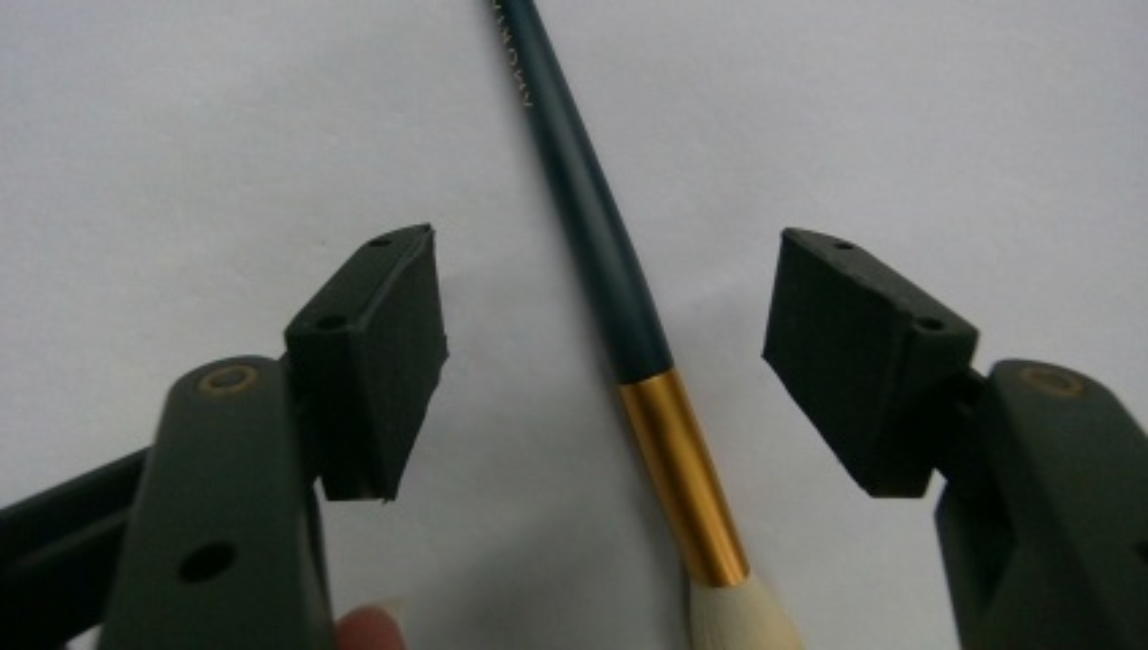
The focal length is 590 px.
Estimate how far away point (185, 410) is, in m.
0.07
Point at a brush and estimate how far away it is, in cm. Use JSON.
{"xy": [597, 245], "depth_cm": 12.1}
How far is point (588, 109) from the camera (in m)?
0.13
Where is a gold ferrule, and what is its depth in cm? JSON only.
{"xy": [683, 475], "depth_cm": 12.1}
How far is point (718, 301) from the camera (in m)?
0.13
